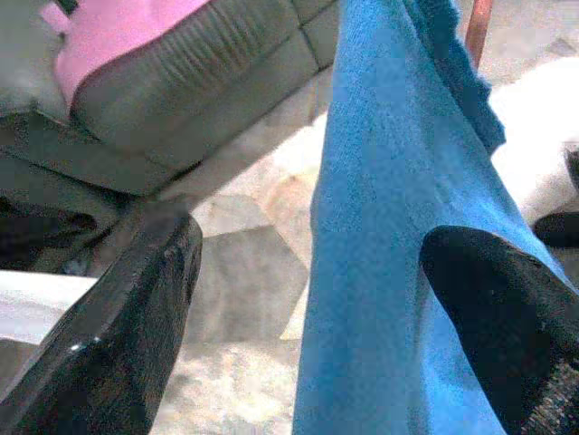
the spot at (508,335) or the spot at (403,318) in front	spot at (508,335)
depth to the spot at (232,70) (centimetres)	84.8
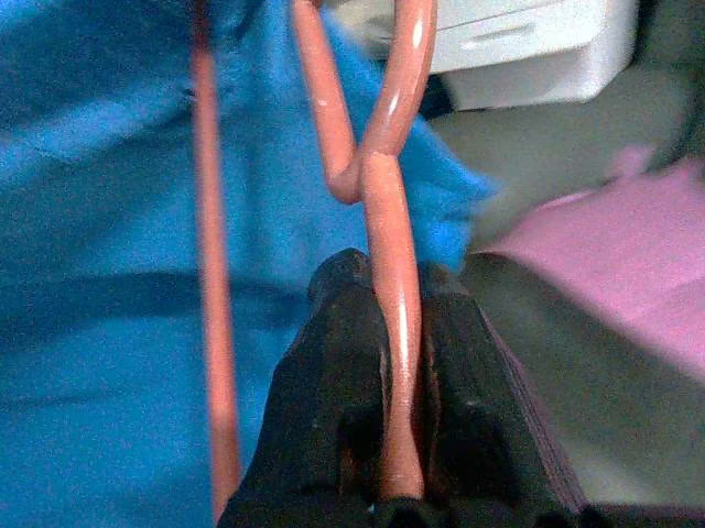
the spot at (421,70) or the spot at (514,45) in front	spot at (421,70)
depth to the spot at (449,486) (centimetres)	6.2
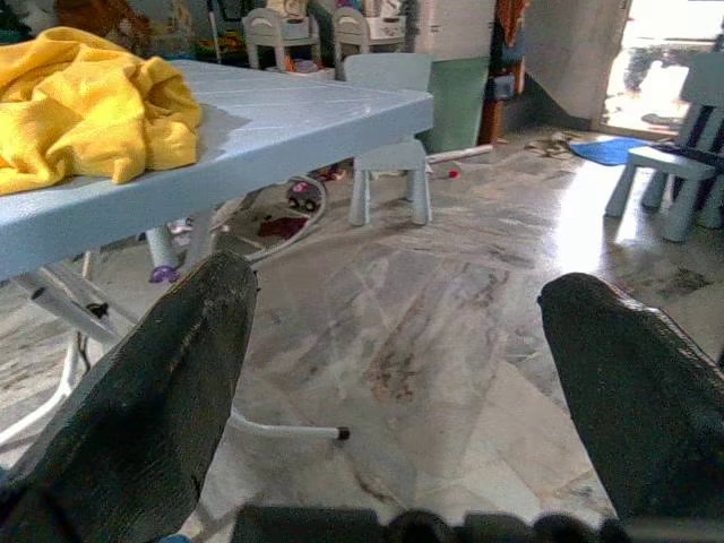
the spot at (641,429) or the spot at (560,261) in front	spot at (641,429)
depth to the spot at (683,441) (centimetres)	6.2
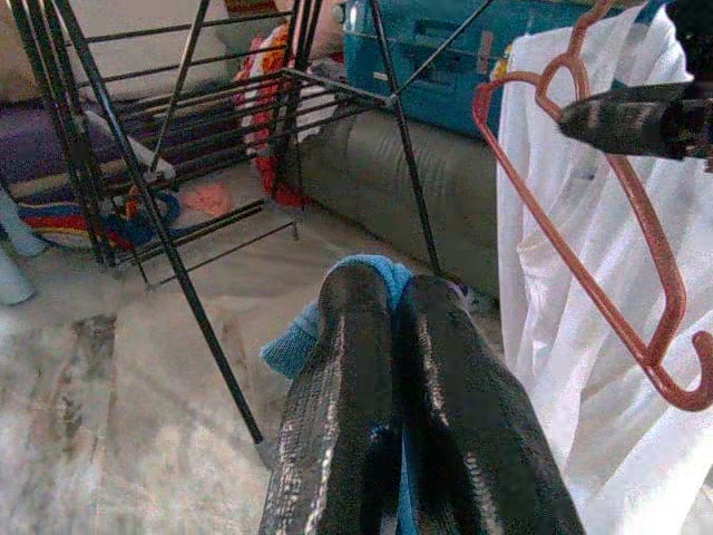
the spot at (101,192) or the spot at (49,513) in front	spot at (49,513)
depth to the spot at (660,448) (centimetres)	41.5
